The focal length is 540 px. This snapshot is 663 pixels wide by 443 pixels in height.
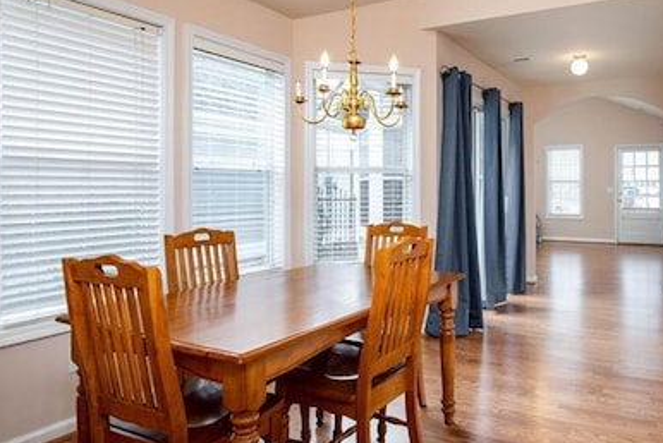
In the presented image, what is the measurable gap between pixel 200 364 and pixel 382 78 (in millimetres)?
3157

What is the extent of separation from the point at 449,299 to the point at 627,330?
2432 millimetres

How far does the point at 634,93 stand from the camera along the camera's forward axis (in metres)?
5.86

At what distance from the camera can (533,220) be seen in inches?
274

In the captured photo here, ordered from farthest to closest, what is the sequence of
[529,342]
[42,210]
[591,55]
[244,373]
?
[591,55]
[529,342]
[42,210]
[244,373]

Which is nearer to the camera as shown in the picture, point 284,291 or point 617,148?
point 284,291

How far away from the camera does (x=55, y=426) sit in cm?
275

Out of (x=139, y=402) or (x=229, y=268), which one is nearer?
(x=139, y=402)

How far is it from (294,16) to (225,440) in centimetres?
341

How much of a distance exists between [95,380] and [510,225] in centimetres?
511

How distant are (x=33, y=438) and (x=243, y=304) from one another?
1345mm

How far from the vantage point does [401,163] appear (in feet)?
14.1

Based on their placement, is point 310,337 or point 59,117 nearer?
point 310,337

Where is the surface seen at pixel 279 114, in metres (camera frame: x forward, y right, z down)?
(4.21, -0.40, -0.84)

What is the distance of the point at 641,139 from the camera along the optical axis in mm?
10372

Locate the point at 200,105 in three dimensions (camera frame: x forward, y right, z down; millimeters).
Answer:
(3552, -842, -755)

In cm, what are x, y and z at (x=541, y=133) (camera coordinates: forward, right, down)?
(1173, 474, -199)

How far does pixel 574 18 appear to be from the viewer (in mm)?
3820

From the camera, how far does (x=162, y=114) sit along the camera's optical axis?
10.7 ft

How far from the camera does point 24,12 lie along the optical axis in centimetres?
261

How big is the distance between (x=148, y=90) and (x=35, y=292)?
126 centimetres

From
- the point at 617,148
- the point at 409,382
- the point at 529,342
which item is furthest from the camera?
the point at 617,148

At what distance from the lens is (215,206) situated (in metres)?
3.71
